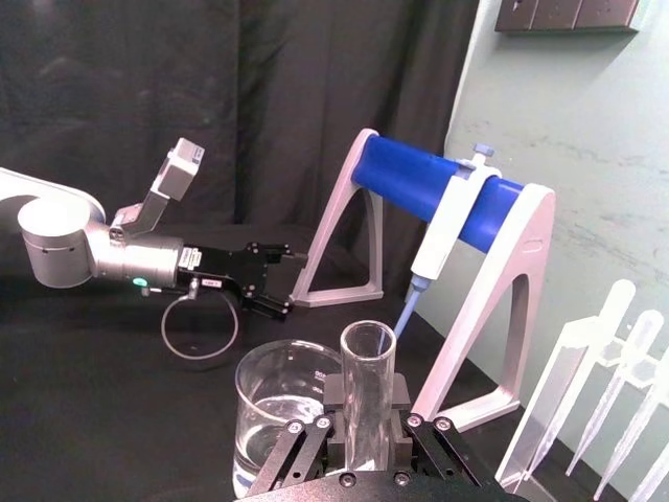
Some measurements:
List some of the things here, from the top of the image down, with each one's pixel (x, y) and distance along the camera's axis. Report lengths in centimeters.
1. plastic dropper: [622, 293], 29.3 cm
2. plastic dropper: [649, 323], 28.1 cm
3. glass beaker: [368, 348], 12.1 cm
4. glass beaker: [277, 383], 36.0 cm

